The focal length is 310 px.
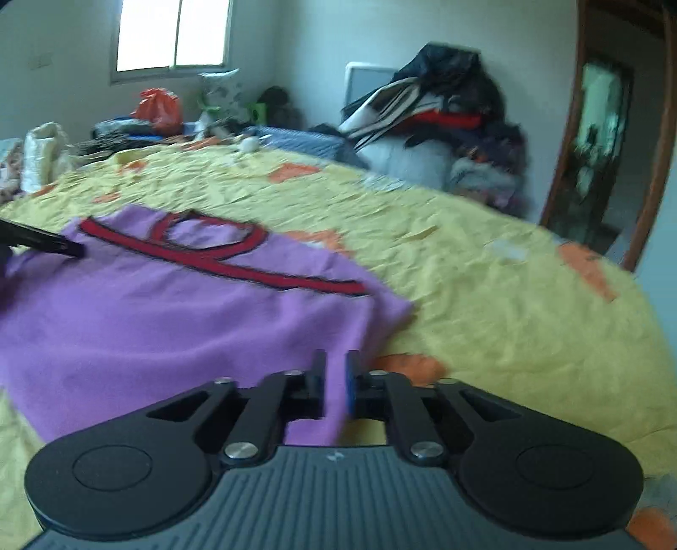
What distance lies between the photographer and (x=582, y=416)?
6.95 inches

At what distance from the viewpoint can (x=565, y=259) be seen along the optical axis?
0.41 m

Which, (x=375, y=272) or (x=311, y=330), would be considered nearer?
(x=311, y=330)

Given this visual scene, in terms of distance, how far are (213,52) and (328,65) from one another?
1.04 m

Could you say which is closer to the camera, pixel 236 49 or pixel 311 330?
pixel 311 330

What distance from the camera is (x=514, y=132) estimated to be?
163.6 centimetres

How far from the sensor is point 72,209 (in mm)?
433

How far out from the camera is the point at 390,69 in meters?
2.05

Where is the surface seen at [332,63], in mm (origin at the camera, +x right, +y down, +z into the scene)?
(-38, -1959, 2328)

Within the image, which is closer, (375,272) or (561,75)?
(375,272)

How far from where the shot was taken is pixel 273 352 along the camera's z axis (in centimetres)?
21.4

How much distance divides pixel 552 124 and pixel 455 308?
2.18 meters

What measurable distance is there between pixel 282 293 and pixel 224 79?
8.730 feet

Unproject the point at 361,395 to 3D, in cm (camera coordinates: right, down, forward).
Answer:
(0.8, 3.4, 9.2)

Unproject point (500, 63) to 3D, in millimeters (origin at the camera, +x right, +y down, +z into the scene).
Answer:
(1134, -1527, 1575)

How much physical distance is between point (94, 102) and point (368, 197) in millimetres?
2292

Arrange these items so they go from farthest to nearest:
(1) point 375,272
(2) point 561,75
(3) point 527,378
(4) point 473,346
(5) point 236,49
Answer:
(5) point 236,49
(2) point 561,75
(1) point 375,272
(4) point 473,346
(3) point 527,378

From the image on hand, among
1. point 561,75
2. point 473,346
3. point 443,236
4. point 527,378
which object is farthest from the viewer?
point 561,75

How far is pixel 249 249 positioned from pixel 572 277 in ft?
1.43

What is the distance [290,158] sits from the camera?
0.74 metres

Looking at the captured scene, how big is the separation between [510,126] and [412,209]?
176.0 cm

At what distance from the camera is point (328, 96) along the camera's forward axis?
8.252 feet

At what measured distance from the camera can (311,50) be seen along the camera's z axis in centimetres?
236.0
